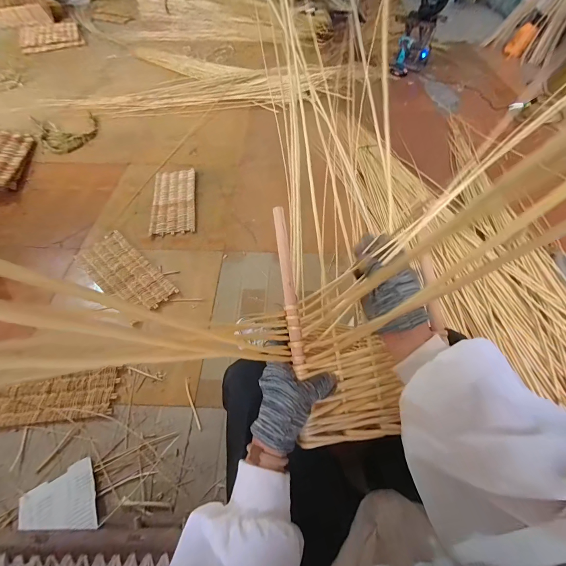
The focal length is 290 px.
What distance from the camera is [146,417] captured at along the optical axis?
2.792ft

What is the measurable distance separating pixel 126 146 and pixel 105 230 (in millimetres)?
754

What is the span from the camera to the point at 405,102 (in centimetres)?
218.5

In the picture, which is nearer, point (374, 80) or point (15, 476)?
point (15, 476)

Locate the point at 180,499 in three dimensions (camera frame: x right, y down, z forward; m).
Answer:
(-0.262, 0.552, 0.736)

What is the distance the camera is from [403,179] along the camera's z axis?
1.42m

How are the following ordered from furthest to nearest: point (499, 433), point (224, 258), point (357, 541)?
point (224, 258) > point (357, 541) > point (499, 433)

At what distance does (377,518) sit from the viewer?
1.238ft

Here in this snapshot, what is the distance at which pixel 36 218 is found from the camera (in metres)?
1.31

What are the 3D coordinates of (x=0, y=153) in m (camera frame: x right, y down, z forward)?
(-1.529, -0.701, 1.568)

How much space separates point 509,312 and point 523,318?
0.132ft

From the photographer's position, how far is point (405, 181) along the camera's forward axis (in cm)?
141.4

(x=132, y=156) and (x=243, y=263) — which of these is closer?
(x=243, y=263)

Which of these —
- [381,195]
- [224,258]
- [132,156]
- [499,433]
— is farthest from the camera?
[132,156]

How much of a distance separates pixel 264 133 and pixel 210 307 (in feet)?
4.00

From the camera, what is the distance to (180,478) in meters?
0.76

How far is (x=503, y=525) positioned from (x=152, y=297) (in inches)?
41.89

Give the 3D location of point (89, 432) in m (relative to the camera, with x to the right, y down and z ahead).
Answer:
(-0.564, 0.434, 0.839)

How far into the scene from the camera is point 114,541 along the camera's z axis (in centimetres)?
44.0

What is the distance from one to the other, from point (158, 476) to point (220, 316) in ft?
1.57

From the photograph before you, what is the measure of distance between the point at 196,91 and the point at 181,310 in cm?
188.6

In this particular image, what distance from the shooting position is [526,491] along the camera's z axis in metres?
0.25

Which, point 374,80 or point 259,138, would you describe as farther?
point 374,80
